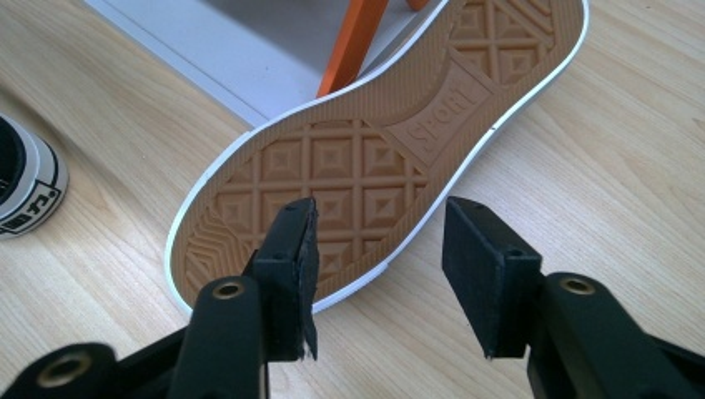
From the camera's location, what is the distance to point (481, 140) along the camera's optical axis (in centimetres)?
16.9

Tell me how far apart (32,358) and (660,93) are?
419mm

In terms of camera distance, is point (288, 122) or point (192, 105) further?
point (192, 105)

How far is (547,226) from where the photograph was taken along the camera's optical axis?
0.216 meters

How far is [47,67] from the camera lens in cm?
25.8

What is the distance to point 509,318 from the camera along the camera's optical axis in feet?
0.243

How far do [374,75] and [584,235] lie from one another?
0.157 m

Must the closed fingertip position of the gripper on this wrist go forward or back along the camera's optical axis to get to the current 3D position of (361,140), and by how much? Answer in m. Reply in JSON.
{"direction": "forward", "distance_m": 0.059}

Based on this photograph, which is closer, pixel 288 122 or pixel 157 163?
pixel 288 122

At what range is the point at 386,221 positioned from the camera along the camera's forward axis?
0.545ft

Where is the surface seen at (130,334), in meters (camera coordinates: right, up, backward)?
(-0.123, -0.076, -0.199)

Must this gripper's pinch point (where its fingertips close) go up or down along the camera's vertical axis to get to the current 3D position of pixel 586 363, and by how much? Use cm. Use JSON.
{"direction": "down", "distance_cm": 1.7}

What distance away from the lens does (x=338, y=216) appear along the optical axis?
0.168 meters

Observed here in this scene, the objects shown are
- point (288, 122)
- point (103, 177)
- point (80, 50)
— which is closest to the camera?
point (288, 122)

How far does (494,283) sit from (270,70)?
0.703ft

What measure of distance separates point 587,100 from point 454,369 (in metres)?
0.197

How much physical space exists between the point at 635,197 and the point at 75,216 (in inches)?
13.64

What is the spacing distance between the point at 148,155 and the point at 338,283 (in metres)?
0.159

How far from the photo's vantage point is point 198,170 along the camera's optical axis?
0.230 meters

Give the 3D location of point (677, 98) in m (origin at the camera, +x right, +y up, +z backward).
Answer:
(0.220, 0.068, -0.242)

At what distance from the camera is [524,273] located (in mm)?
71

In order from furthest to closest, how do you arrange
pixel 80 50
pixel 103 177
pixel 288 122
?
pixel 80 50 > pixel 103 177 > pixel 288 122

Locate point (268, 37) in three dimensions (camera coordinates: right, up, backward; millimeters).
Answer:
(-58, 112, -250)

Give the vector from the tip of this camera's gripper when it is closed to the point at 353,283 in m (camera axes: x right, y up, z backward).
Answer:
(-0.008, -0.032, -0.052)

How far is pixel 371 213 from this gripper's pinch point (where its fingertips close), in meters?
0.055

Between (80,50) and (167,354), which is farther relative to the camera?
(80,50)

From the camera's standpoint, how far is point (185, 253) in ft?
0.580
